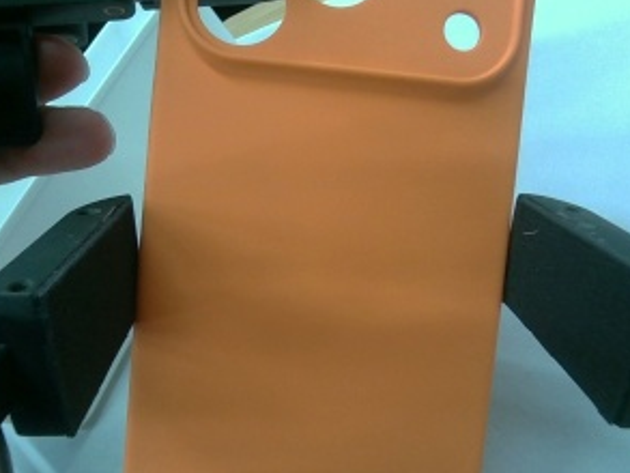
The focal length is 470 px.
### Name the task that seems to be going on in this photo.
Gripping a phone case

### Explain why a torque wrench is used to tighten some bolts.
It lets you tighten a bolt to a set torque, so it is neither too loose nor overtightened.

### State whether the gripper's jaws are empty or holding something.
Holding something

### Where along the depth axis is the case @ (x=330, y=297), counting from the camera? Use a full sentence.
In this image, the depth of the case @ (x=330, y=297) is roughly 3.6 inches.

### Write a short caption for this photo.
Orange phone case between black gripper jaws

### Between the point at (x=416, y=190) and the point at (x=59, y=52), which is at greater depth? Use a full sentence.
Checking the point at (x=416, y=190) against the point at (x=59, y=52), the farther from the camera turns out to be the point at (x=59, y=52).

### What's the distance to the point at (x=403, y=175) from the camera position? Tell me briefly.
The point at (x=403, y=175) sits 3.8 inches from the camera.

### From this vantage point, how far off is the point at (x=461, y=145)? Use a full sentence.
In camera coordinates, the point at (x=461, y=145) has a depth of 3.8 inches.

